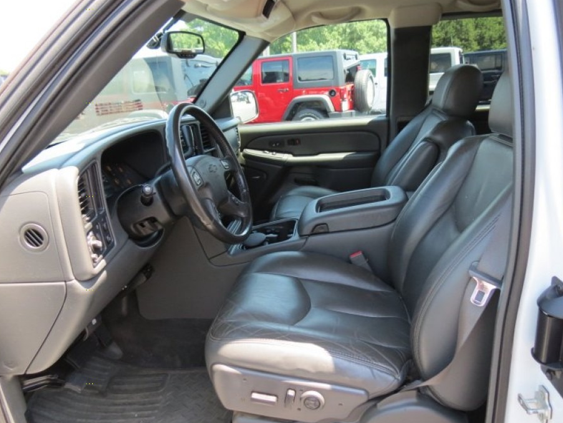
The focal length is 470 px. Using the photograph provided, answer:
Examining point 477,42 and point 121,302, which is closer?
point 121,302

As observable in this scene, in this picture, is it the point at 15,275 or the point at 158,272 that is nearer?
the point at 15,275

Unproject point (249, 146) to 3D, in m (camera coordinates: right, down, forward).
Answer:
(-0.24, -0.49, 3.60)

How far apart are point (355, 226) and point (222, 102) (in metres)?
1.44

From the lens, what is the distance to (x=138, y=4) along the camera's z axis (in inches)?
42.1

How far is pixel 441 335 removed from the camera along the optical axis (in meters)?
1.19

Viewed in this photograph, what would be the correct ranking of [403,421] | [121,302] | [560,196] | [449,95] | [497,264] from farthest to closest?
1. [449,95]
2. [121,302]
3. [403,421]
4. [497,264]
5. [560,196]

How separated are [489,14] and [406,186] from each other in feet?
4.92

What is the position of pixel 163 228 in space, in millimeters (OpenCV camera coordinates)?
(-435, 63, 1728)

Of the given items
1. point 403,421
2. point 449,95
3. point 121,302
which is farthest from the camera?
point 449,95

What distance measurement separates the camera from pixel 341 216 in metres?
2.10

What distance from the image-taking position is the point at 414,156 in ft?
8.40

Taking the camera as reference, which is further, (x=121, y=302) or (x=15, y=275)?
(x=121, y=302)

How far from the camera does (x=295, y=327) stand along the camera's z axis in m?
1.37

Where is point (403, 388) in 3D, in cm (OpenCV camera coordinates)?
(33, 47, 125)

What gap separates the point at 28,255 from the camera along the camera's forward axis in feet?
3.72

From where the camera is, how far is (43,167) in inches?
45.7

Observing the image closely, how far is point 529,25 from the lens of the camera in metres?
0.85

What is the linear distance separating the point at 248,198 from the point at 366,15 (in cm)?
189

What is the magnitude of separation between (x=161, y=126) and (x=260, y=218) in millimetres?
1486

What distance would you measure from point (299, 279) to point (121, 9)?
109 cm

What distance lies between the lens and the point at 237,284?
1.67 metres

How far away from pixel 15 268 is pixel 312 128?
2655mm
